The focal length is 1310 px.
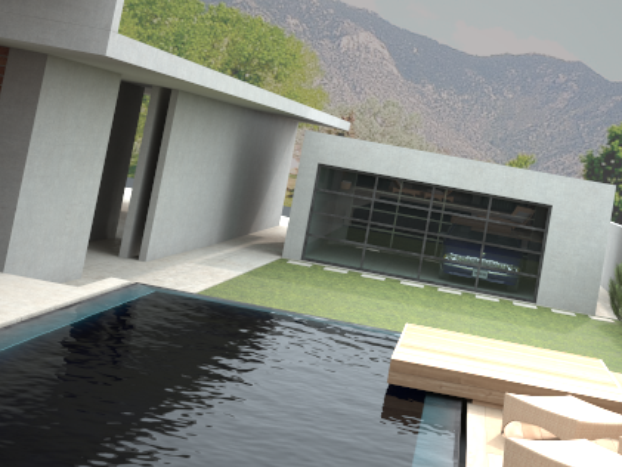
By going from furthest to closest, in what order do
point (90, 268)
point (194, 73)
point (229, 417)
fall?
point (90, 268) → point (194, 73) → point (229, 417)

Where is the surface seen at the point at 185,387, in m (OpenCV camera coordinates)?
(-0.89, 1.08, 9.74)

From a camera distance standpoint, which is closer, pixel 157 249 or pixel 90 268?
pixel 90 268

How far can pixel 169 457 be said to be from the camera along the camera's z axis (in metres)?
7.75

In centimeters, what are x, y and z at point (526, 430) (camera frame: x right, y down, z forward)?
(166, 150, 1028)

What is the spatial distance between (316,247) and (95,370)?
18.9 m

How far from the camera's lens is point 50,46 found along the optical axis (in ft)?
42.8

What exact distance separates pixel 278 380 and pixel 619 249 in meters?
24.6

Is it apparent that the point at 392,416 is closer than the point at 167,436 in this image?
No

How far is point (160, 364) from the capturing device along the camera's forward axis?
10477 millimetres

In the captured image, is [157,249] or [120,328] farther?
[157,249]

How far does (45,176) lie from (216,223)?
476 inches

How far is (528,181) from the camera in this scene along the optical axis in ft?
91.7

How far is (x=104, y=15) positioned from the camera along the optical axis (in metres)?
12.8

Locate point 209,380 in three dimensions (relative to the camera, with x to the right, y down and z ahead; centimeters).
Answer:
(-75, 108, 1016)

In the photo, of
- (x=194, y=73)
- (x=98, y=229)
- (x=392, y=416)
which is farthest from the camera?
(x=98, y=229)

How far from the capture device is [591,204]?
27.8m

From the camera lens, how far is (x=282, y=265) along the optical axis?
2699 cm

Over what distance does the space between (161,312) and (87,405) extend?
4.46 meters

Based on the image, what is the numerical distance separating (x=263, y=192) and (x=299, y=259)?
5988 millimetres

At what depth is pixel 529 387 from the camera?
1094cm

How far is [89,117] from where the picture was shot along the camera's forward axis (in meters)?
17.9

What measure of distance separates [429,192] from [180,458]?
68.8ft
